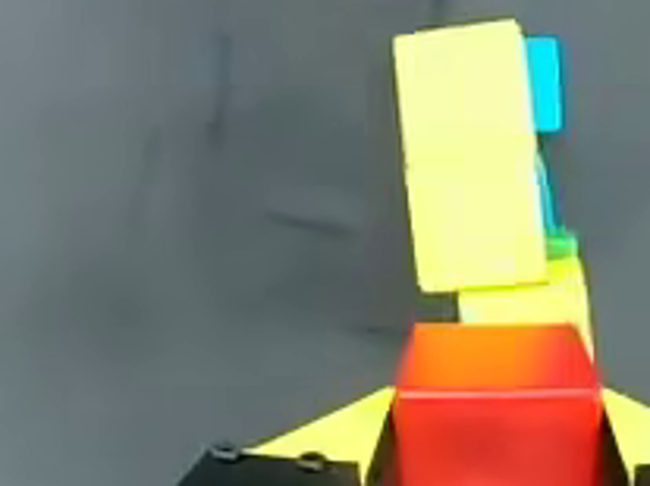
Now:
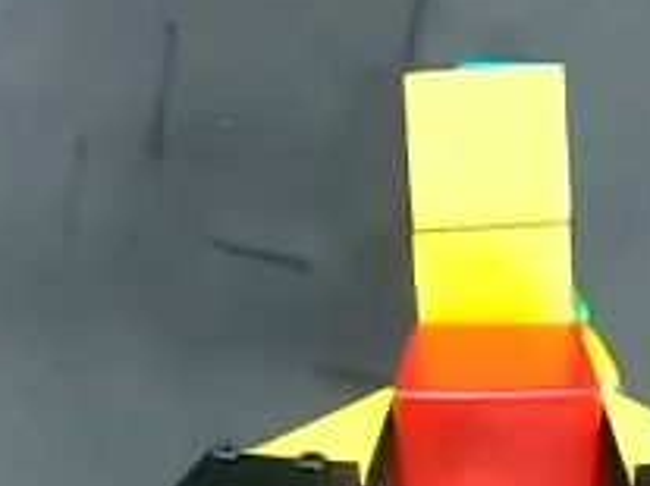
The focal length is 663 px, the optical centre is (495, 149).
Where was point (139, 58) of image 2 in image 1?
[196, 69]
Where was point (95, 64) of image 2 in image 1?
[158, 77]
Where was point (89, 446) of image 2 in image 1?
[157, 421]
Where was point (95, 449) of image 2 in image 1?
[162, 424]
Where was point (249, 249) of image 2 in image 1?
[298, 231]
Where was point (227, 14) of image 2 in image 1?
[271, 26]
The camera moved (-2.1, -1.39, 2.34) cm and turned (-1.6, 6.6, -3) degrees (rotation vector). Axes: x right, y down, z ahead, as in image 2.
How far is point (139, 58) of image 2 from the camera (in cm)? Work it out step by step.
In image 1: (196, 69)
Lens distortion: too large to triangulate
Depth by eye ~ 20.7 cm
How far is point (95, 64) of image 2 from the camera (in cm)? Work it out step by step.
In image 1: (158, 77)
Lens distortion: too large to triangulate
Depth by eye ~ 20.6 cm
